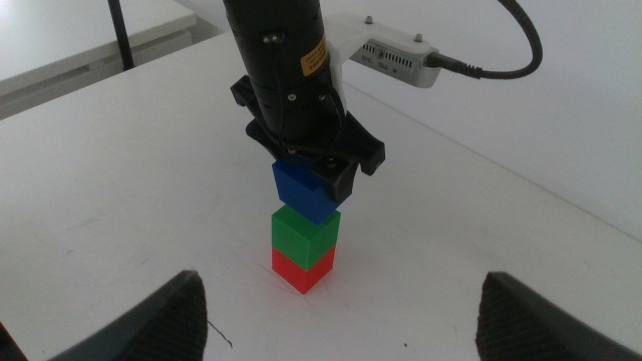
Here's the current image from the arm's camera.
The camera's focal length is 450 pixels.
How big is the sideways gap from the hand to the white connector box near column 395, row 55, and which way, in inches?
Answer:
Best guess: 1.9 inches right.
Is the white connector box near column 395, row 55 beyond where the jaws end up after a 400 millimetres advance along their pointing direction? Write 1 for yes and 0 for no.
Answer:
0
